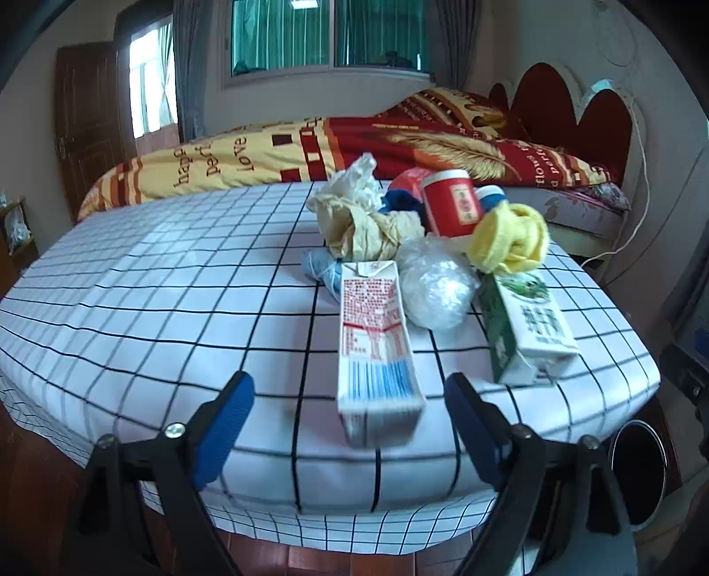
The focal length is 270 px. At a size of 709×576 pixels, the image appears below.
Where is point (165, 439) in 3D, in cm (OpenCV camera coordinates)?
(-5.4, 4.1, 6.0)

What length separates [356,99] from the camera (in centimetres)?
152.7

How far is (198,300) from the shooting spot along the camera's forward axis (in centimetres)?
23.1

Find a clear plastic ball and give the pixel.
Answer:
(434, 288)

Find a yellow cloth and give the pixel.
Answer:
(510, 239)

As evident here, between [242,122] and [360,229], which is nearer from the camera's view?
[360,229]

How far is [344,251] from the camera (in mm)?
207

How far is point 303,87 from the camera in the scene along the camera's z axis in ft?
4.81

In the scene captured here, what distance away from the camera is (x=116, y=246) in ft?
1.11

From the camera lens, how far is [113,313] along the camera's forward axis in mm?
212

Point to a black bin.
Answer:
(638, 474)

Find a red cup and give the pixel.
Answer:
(452,204)

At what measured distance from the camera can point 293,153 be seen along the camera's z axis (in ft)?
1.71

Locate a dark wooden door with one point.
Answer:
(84, 124)

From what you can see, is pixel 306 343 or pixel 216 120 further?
pixel 216 120

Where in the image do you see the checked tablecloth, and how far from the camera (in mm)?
(177, 310), 219 mm

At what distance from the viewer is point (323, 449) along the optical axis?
131 mm

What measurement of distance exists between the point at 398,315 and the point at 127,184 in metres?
0.83

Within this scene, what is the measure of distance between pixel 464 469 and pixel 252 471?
11.8cm

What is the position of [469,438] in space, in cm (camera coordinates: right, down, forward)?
(4.2, 4.7, 7.8)

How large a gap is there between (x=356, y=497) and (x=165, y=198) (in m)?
0.71

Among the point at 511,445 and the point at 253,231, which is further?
the point at 253,231

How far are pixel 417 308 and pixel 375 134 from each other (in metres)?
0.55
